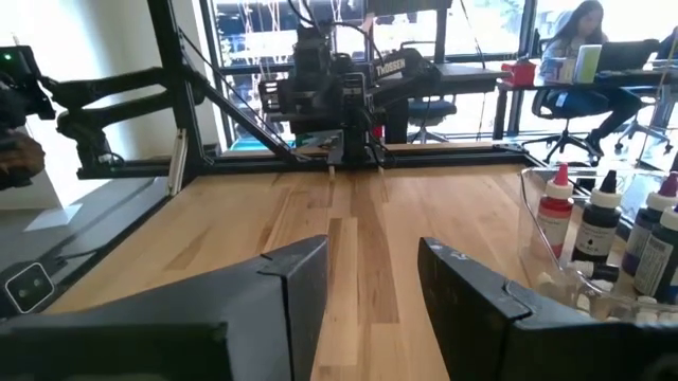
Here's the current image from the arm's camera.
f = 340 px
Question: How much more forward travel do the fingers need to be level with the bottles at x=604, y=227?
Answer: 23.9 cm.

Question: left or right to line up w/ the bottles at x=604, y=227?
Answer: My answer: right.

